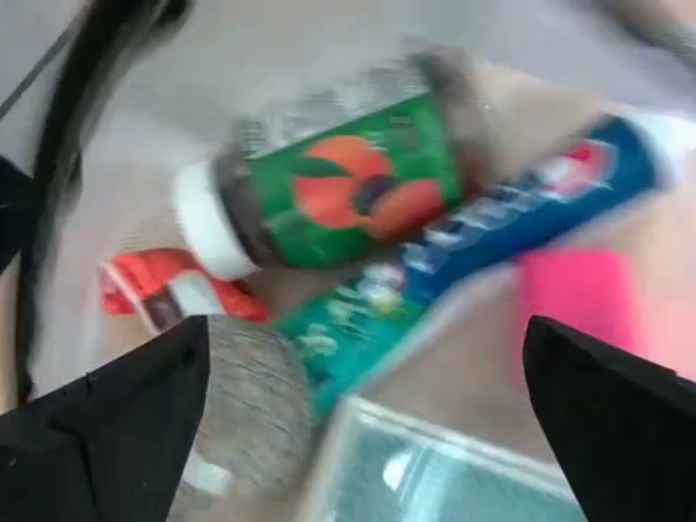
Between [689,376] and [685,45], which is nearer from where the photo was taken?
[689,376]

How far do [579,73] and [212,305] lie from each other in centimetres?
20.3

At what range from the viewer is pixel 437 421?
0.178 m

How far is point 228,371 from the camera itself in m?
0.166

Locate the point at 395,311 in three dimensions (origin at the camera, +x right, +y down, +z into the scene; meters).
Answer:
(0.018, 0.019, 0.183)

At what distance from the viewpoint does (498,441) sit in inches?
6.69

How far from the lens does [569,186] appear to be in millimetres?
173

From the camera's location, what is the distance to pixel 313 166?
0.175 meters

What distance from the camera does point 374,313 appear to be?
0.183 meters

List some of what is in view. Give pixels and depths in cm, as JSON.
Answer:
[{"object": "blue tube", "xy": [508, 210], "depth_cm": 17.6}, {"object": "jar", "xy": [335, 183], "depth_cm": 17.6}, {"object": "pink block", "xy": [579, 303], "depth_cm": 17.0}]

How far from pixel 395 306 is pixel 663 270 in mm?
102

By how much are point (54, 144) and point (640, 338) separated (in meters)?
0.347

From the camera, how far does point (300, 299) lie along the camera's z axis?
0.701ft

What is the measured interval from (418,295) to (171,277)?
0.351ft

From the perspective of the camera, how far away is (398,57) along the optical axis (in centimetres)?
27.0

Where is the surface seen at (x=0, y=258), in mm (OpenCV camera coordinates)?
(-202, -1, 266)
